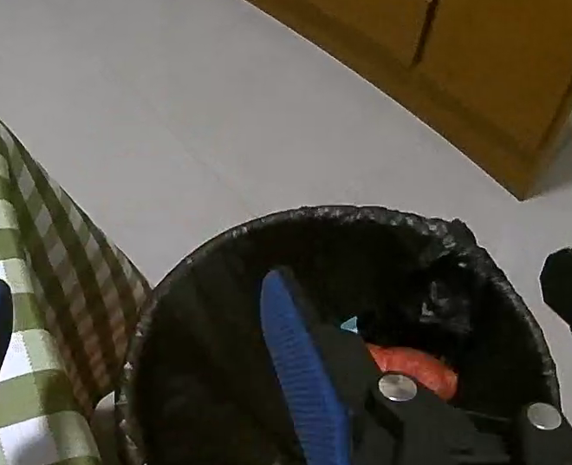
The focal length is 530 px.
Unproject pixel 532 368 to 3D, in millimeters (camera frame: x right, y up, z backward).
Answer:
(138, -76, -263)

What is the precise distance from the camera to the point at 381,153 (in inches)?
42.84

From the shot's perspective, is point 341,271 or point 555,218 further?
point 555,218

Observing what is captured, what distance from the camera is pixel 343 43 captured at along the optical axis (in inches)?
48.09

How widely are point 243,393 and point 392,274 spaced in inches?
4.41

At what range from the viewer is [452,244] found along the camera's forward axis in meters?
0.302

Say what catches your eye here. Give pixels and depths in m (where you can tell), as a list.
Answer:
- black-lined bin (345,217): 0.309 m
- orange bag (414,364)

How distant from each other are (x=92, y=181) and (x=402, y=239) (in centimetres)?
76.1

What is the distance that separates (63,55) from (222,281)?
3.606 feet

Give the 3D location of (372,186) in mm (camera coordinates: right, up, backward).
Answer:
(170, 85, -1030)

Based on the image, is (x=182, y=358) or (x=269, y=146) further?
(x=269, y=146)

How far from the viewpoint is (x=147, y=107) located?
42.51 inches

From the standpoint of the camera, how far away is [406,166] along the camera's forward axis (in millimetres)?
1080

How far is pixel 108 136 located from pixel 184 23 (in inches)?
18.30

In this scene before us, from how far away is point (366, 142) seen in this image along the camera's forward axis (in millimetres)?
1106

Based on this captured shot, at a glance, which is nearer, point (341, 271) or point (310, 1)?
point (341, 271)

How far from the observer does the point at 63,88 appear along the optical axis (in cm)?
108.3

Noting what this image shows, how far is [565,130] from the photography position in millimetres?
969
